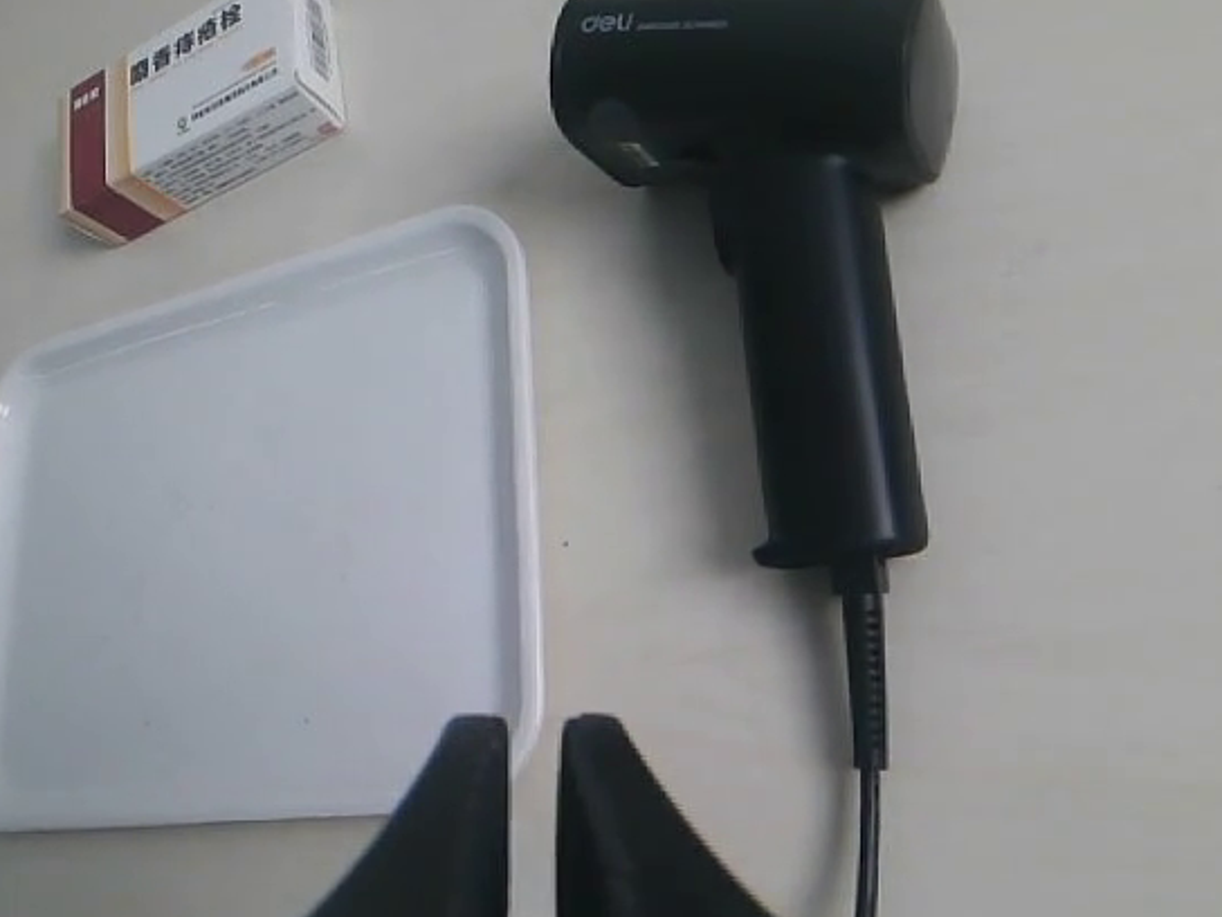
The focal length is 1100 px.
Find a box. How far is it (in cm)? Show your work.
Position in the image: (234, 88)
Endpoints: (61, 179), (332, 38)
Size in pixels = √((332 − 61)² + (179 − 38)²) = 305 px
True size ≈ 12.2 cm
Depth = focal length × true size ÷ size in pixels = 1100 × 12.2 ÷ 305 = 44.0 cm
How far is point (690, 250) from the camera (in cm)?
33.4
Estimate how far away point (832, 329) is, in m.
0.27
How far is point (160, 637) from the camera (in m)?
0.40
